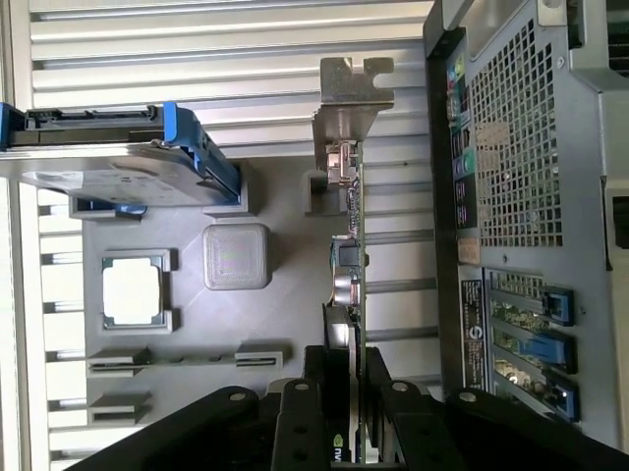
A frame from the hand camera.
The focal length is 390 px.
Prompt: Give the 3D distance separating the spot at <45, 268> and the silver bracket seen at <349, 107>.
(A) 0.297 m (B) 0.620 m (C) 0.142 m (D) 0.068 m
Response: (A) 0.297 m

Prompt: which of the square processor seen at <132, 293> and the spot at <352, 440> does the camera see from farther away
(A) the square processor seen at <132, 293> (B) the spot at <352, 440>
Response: (A) the square processor seen at <132, 293>

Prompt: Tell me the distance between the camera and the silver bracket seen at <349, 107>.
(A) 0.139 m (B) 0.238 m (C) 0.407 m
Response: (A) 0.139 m

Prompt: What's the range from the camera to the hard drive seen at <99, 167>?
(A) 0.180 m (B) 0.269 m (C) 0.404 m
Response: (A) 0.180 m

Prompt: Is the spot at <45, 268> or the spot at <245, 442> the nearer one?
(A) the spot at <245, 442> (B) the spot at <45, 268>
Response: (A) the spot at <245, 442>

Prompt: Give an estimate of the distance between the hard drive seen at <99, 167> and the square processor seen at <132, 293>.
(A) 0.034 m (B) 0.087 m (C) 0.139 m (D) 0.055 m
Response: (C) 0.139 m

